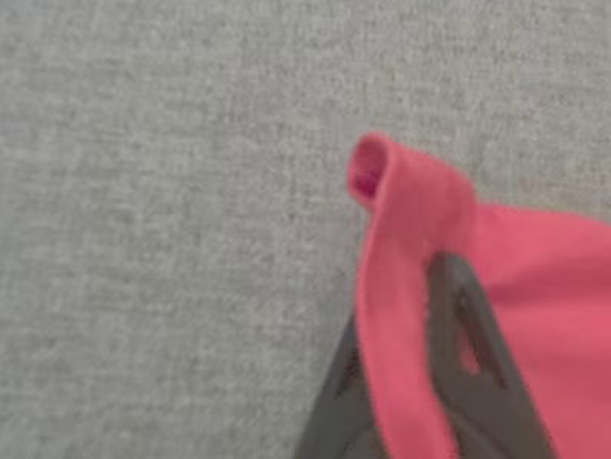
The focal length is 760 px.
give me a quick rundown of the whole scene Two dark gripper fingers come in from the bottom, on either side of a folded edge of pinkish-red fabric. The rest of the fabric runs off to the right. Behind it is a plain grey woven-looking surface with nothing else on it, and the image is a bit blurry.
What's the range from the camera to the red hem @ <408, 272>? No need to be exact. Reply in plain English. Estimated at 9 centimetres.
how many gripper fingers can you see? two fingers
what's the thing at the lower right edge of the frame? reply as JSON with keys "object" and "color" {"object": "piece of cloth", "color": "pinkish red"}
